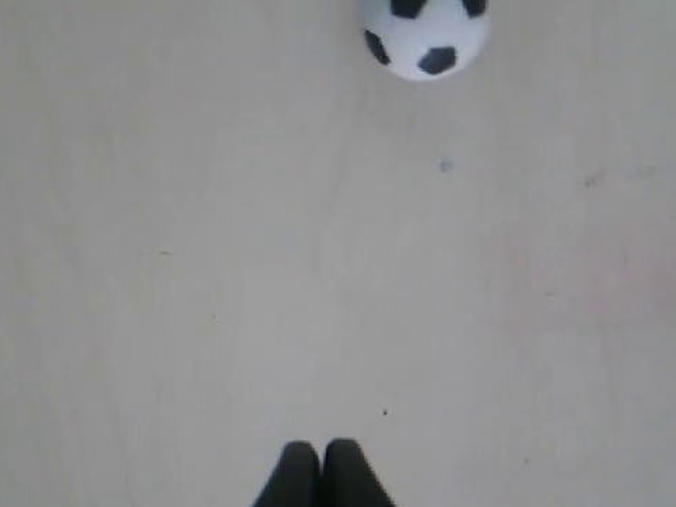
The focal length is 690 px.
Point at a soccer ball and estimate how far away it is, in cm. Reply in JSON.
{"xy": [424, 41], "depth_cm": 17.9}
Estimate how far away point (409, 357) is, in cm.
23.8
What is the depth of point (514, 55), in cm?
21.5
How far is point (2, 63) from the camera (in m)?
0.20
